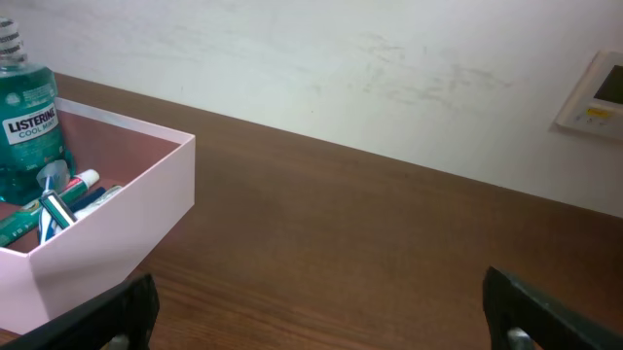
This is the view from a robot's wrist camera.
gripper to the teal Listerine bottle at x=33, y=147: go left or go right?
The answer is left.

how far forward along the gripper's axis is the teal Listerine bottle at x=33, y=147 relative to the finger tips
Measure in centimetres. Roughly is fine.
22 cm in the pointing direction.

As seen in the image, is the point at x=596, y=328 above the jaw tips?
No.

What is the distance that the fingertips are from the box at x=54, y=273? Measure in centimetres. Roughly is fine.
My estimate: 19 cm.

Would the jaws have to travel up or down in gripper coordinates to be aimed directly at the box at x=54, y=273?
To aim directly at the box at x=54, y=273, the end effector must shift, in its own frame, down.

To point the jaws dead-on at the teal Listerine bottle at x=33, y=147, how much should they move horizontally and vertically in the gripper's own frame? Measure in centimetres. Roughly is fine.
The gripper should go 27 cm to the left and 3 cm down.

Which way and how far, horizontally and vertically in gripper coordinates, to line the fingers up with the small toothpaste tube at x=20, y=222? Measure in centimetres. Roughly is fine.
In the gripper's frame, pointing the fingers straight at the small toothpaste tube at x=20, y=222 calls for a shift of 27 cm to the left and 9 cm down.

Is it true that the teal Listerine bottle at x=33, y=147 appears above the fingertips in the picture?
Yes.

